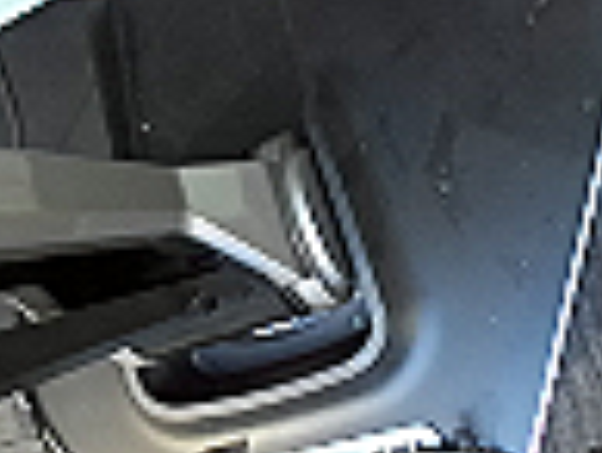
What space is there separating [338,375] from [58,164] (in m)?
0.252

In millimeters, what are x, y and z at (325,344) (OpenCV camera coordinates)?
(21, 98, 451)

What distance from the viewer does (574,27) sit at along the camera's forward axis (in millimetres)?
365

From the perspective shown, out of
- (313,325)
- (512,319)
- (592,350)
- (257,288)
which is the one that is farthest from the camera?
(592,350)

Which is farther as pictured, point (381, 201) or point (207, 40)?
point (207, 40)

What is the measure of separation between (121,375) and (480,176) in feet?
1.112

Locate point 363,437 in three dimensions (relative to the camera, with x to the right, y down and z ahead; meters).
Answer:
(0.046, 0.155, 0.399)

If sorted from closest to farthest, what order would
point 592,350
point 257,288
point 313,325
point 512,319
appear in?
point 257,288
point 512,319
point 313,325
point 592,350

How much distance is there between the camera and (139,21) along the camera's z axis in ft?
1.809

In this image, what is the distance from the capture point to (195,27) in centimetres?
52.1

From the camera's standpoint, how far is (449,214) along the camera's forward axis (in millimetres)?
389

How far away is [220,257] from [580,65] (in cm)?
27.9

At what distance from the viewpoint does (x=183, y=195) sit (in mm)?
267

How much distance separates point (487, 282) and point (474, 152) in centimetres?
9.4

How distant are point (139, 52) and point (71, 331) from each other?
0.416 meters

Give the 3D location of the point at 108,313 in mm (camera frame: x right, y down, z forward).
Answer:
(-72, 33, 211)

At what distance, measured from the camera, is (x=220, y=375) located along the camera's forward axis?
480 mm

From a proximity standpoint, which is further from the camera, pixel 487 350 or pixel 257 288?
pixel 487 350

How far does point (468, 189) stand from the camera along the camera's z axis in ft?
1.262

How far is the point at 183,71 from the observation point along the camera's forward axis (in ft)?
1.699

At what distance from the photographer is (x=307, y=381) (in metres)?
0.394

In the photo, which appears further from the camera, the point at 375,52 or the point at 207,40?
the point at 207,40

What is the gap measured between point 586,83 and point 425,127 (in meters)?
0.114
